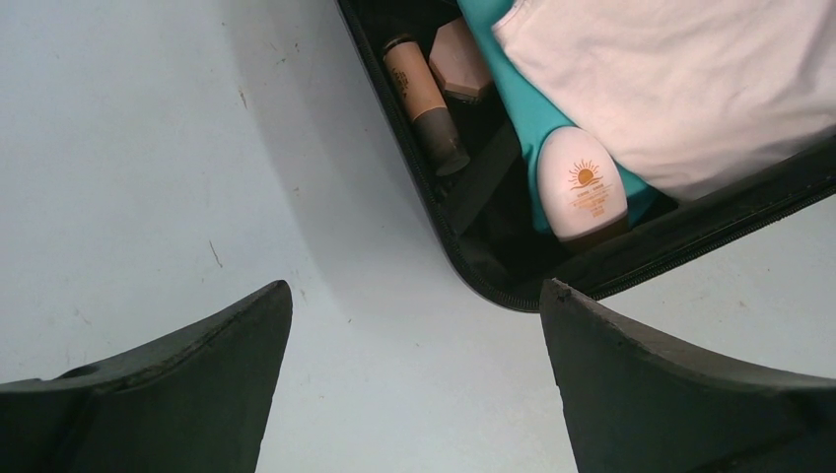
(1) If you ran np.flipud on the photo, which side would the white garment near (692, 79) appear on, right or left?
Solution: right
(2) Which would survive longer if the image were gradually cropped from the right: the white sunscreen bottle near (579, 179) or the brown tube?
Solution: the brown tube
(3) Spin the picture half a turn in its own plane. Which side of the brown tube is the white sunscreen bottle near (579, 179) on then, right or left?
Solution: left
(4) Would the part of the white garment near (692, 79) survive a crop that discards the left half of the image?
Solution: yes
(5) If a banner gradually covered the image from the bottom up, which of the white sunscreen bottle near (579, 179) or the brown tube would be hidden first?
Solution: the white sunscreen bottle
